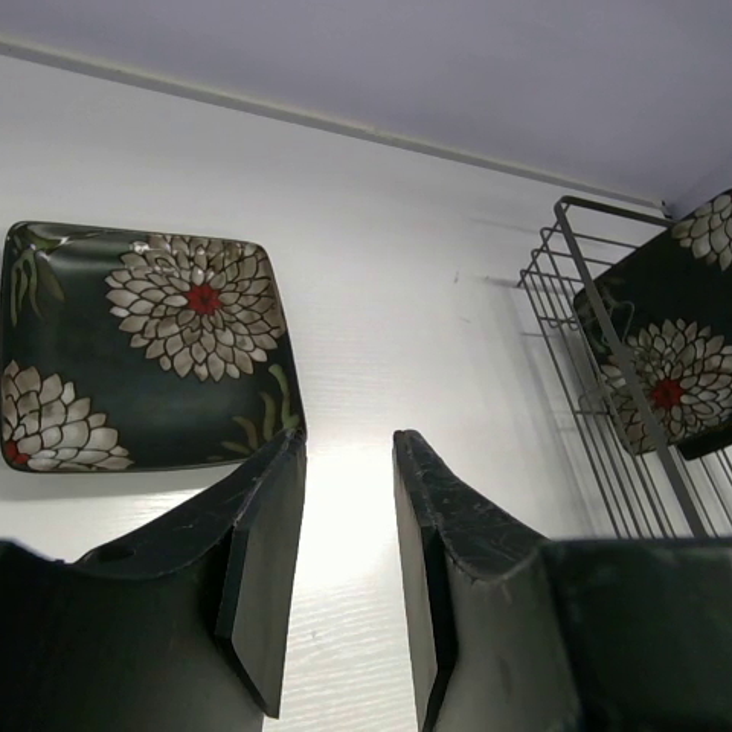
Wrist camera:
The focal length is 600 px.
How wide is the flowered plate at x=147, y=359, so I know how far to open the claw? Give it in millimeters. About 189 mm.
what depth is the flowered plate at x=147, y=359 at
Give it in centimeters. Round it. About 41 cm.
